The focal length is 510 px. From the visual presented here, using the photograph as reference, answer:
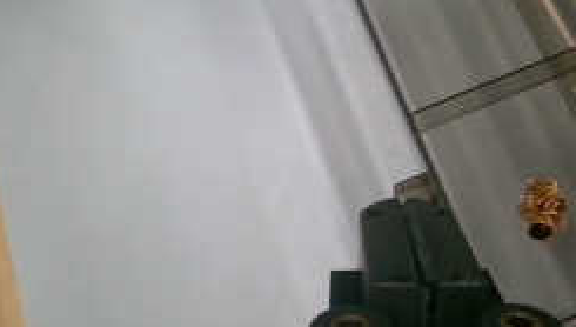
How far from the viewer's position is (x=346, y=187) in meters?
0.20

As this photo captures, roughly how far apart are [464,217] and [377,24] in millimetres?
92

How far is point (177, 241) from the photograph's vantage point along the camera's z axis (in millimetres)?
212

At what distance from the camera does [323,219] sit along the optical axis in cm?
20.2

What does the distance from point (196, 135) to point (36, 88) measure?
0.265ft

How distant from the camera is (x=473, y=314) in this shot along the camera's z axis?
7.2 centimetres

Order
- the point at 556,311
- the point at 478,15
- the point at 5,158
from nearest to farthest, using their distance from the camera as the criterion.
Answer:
the point at 556,311
the point at 478,15
the point at 5,158

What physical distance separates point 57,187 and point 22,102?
46mm

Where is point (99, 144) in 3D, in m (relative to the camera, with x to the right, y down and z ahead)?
(-0.079, -0.007, 0.234)

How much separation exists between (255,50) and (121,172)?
77 mm

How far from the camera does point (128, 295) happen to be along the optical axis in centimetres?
21.0

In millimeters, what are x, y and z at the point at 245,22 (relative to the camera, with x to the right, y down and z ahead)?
(-18, -62, 237)

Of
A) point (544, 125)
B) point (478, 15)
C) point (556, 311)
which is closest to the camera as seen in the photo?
point (556, 311)

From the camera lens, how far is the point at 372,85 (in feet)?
0.70

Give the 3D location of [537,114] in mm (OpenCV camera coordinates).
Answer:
(100, -20, 195)

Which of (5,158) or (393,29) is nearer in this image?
(393,29)

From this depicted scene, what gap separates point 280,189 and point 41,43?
13.6 cm

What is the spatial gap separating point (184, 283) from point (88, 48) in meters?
0.12

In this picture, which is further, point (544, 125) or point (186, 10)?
point (186, 10)

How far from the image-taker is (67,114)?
242 mm

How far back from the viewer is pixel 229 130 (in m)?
0.22

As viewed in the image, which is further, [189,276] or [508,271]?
[189,276]

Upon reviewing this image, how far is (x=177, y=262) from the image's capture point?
210mm
